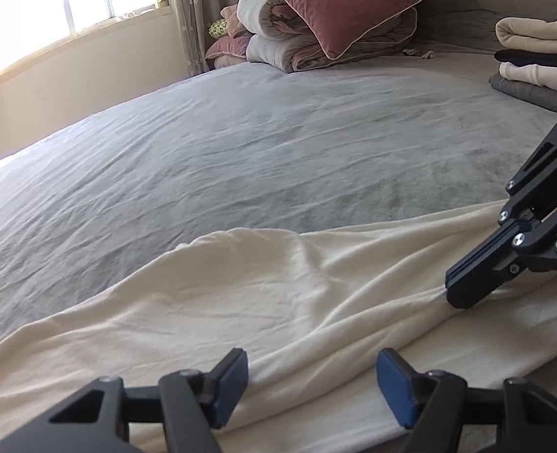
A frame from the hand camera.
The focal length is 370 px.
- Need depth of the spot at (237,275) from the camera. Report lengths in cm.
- approx. 24.0 cm
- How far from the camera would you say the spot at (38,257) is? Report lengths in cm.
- approx. 35.2 cm
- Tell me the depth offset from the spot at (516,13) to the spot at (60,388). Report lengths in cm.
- approx. -55.0 cm
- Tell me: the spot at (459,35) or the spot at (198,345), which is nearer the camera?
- the spot at (198,345)
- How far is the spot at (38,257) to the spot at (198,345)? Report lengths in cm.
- approx. 27.9 cm
